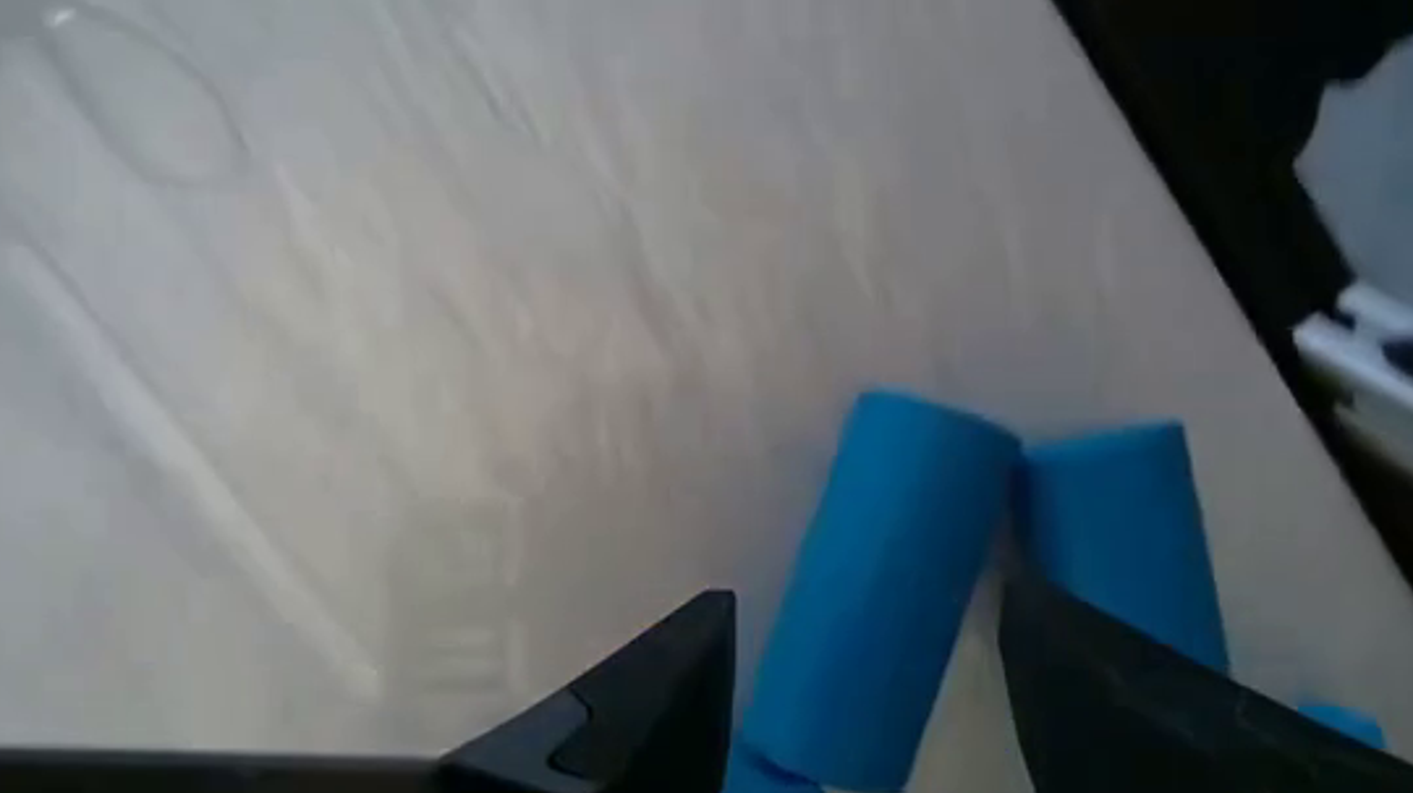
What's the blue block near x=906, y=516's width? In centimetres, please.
2.7 centimetres

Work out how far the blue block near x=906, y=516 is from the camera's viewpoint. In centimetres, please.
12.9 centimetres

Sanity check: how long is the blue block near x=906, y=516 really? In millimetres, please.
60 millimetres

